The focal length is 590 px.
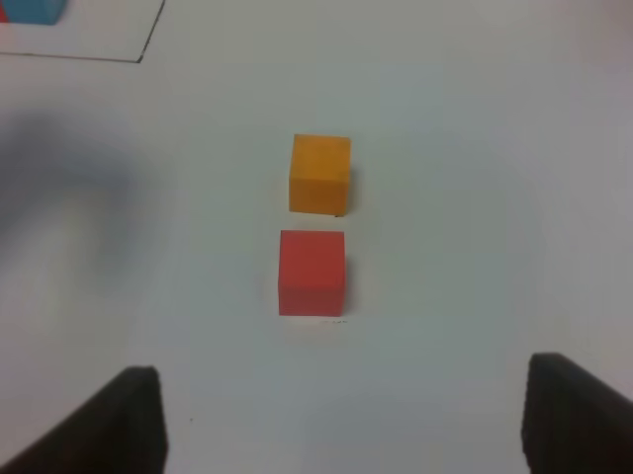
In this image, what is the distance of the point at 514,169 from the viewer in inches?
18.40

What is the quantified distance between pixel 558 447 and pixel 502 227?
343mm

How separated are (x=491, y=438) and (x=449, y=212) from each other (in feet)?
0.547

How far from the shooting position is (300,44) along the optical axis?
0.558 meters

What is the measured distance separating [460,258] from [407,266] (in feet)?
0.123

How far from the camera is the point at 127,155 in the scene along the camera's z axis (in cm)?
46.5

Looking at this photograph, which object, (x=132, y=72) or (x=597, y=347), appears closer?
(x=597, y=347)

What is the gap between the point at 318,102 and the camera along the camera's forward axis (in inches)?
20.09

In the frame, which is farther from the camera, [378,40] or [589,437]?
[378,40]

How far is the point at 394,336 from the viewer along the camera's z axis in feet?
1.235

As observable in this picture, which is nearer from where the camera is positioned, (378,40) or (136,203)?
(136,203)

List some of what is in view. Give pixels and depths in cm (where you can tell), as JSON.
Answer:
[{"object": "orange block", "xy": [318, 173], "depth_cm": 40.4}, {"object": "blue cube", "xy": [30, 11]}]

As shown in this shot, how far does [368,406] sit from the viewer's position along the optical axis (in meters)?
0.348

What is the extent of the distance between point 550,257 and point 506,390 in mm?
110

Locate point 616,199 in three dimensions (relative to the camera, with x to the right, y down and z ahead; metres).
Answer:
(0.225, -0.031, 0.449)

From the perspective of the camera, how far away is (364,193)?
1.475 feet

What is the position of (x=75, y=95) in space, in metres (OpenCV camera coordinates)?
(-0.200, -0.122, 0.505)

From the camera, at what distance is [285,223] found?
0.430m
